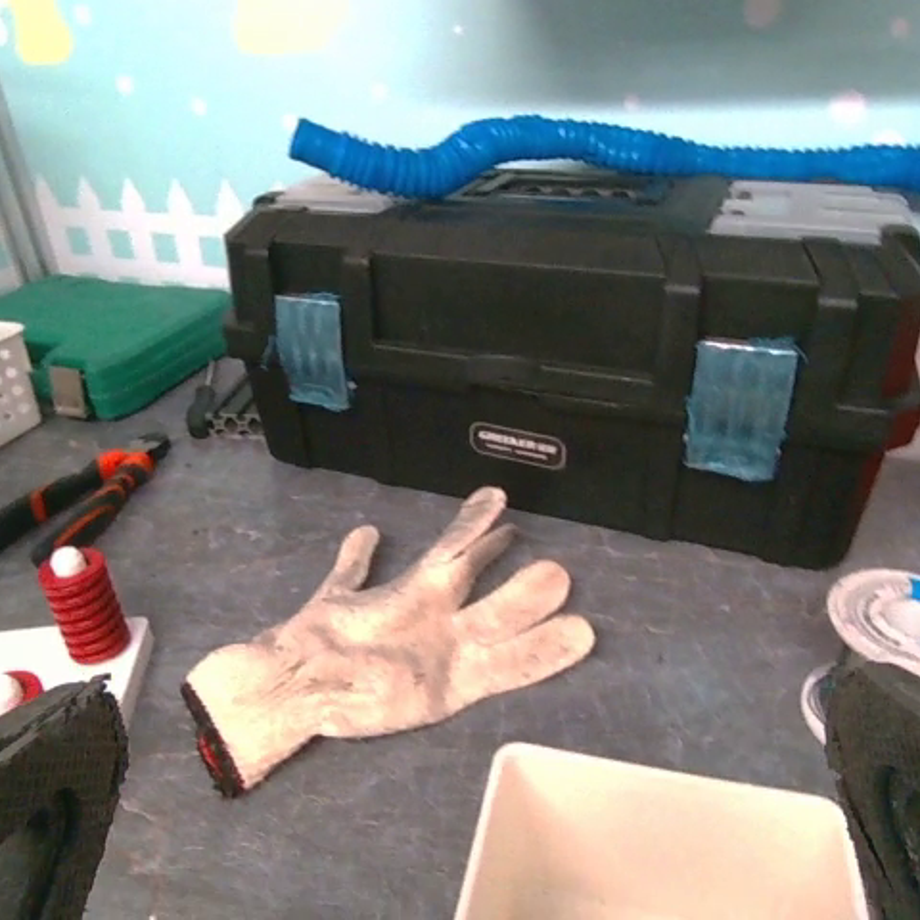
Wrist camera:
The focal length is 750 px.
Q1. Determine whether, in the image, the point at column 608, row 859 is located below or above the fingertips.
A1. Below.

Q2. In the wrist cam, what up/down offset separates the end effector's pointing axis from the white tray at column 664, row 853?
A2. Down by 14.3 centimetres.

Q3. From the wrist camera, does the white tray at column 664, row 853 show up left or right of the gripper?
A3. Right.

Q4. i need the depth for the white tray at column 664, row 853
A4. Around 23.2 centimetres.

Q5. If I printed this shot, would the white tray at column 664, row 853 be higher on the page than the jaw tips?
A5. No.

